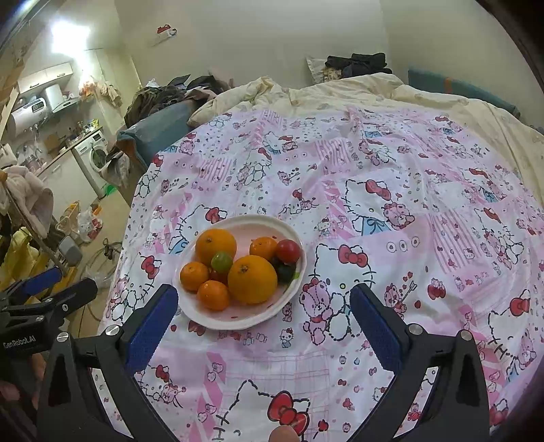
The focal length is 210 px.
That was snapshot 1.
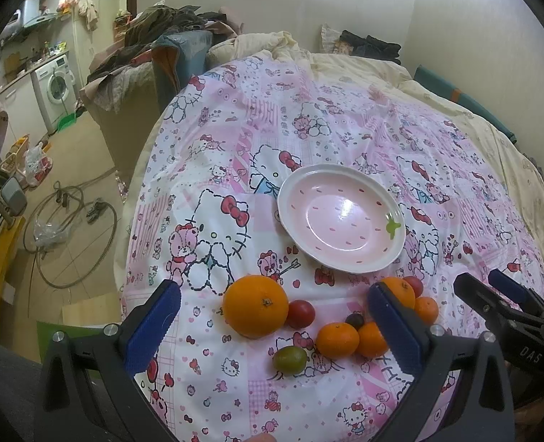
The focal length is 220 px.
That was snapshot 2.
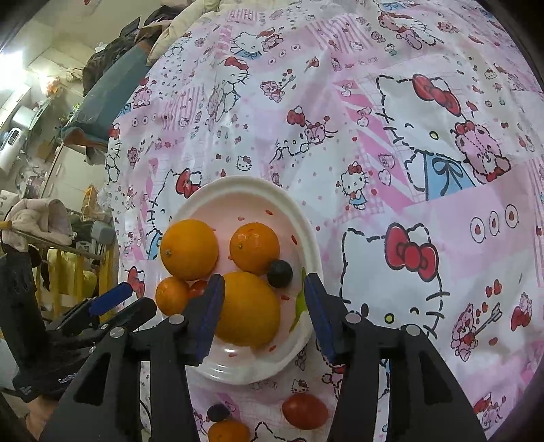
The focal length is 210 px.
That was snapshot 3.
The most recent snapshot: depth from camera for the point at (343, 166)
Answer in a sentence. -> Looking through the camera, the point at (343, 166) is about 16.1 cm away.
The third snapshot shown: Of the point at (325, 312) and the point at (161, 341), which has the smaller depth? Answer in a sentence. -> Of the point at (325, 312) and the point at (161, 341), nearest the camera position is the point at (161, 341).
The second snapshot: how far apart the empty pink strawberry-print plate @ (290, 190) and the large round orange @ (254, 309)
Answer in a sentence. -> From the empty pink strawberry-print plate @ (290, 190) to the large round orange @ (254, 309) it is 19.2 cm.
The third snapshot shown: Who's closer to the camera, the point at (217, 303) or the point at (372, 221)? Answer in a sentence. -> Of the point at (217, 303) and the point at (372, 221), the lower depth value goes to the point at (217, 303).
